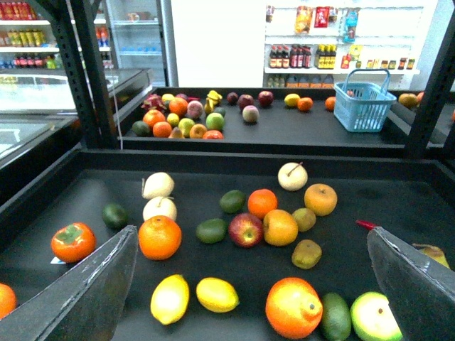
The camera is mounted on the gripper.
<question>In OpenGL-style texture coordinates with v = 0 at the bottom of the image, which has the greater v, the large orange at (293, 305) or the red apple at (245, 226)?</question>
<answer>the red apple</answer>
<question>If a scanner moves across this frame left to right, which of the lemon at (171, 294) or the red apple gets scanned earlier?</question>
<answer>the lemon</answer>
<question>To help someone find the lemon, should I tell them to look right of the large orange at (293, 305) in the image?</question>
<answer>no</answer>
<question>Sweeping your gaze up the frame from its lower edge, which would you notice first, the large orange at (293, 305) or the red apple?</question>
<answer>the large orange</answer>
